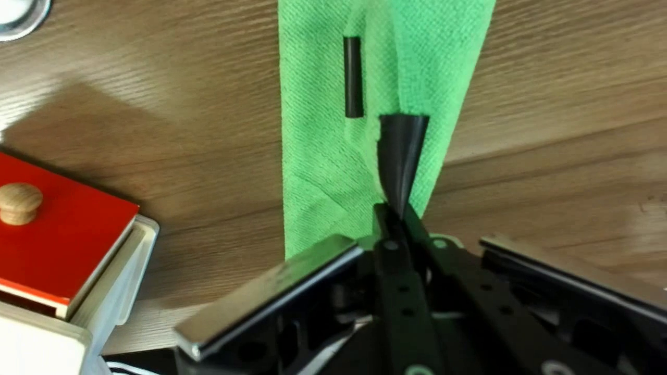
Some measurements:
Work out how far the black strip at <402, 146> is from the camera's viewpoint. (Unit: cm) Depth: 14.8cm.
How much distance separates the camera from pixel <317, 117> (cm)? Somewhere near 23.8cm.
Would pixel <417, 221> be farther from the viewpoint than pixel <195, 108>? Reply YES or NO. NO
Along the viewing direction, how far away is pixel <432, 205> (cm)? It's roughly 28.9cm from the lens.
Estimate how far from the lens pixel <53, 70> is. (Unit: cm) Close to 25.2cm.
Is pixel <315, 360> nearer the camera than pixel <406, 74>, or is it the reverse? Going with pixel <315, 360>.
Using depth, how far is pixel <317, 117> from the black strip at <402, 146> (cm)? Somewhere around 10.1cm.
Could you work out the distance between pixel <417, 221> and pixel <195, 108> (cm)? Looks like 18.2cm.
